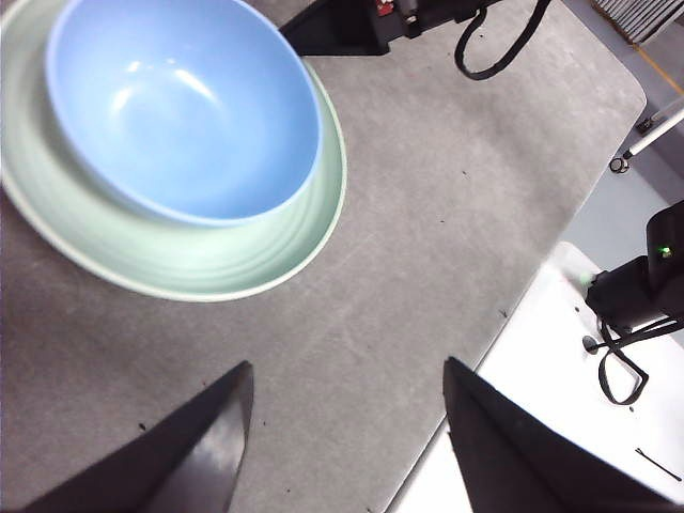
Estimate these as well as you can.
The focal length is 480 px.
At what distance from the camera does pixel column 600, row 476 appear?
Approximately 0.07m

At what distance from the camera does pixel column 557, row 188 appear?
Approximately 0.59m

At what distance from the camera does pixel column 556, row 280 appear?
Approximately 0.51m

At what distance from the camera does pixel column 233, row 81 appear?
Approximately 0.33m

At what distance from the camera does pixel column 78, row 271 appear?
Approximately 0.31m

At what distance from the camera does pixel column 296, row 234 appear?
Approximately 0.35m

